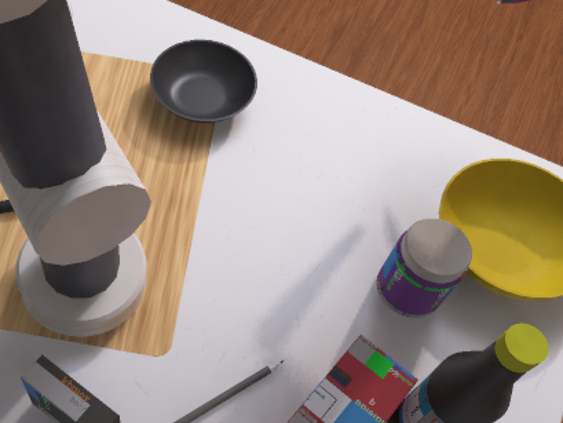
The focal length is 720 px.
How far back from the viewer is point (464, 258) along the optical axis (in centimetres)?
70.7

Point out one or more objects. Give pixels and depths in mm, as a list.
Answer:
- box [343, 415]: 624 mm
- bottle [464, 396]: 564 mm
- bowl [203, 80]: 896 mm

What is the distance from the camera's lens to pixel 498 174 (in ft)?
2.786

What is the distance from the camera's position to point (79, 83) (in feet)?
1.498

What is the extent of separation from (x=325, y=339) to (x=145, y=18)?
0.488 m

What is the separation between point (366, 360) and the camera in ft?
2.150

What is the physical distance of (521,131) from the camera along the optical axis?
7.125 ft

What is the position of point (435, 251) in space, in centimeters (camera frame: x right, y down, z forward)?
(14.5, 3.9, 70.6)

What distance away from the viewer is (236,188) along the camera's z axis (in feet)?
2.702

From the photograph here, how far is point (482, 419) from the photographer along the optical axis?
572 mm

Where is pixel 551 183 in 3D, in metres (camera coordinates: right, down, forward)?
(0.298, -0.030, 0.842)

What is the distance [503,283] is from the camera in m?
0.806
